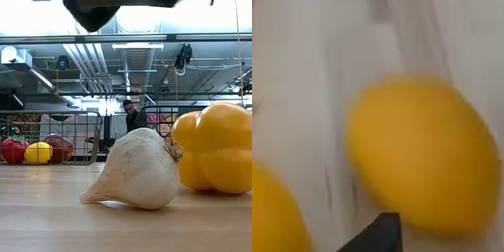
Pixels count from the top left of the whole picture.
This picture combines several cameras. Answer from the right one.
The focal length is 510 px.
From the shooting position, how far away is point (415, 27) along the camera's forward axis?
30.5 cm

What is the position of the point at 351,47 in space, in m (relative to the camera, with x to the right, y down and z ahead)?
(-0.015, -0.045, 0.299)

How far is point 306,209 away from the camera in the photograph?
9.61 inches

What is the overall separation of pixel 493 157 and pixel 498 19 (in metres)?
0.12

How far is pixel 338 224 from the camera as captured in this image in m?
0.24

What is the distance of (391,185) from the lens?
212 mm

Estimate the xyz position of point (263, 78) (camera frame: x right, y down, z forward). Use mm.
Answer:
(-63, -26, 290)

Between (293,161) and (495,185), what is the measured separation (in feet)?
0.34

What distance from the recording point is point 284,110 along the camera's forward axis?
27.7cm

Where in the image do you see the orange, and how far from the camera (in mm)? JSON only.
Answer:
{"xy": [423, 151], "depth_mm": 206}

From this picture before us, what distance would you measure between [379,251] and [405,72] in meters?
0.21

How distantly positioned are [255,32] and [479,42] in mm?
133

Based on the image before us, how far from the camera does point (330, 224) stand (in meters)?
0.24

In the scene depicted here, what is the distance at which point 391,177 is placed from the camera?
0.21 metres

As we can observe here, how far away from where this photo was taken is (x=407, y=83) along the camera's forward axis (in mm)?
228
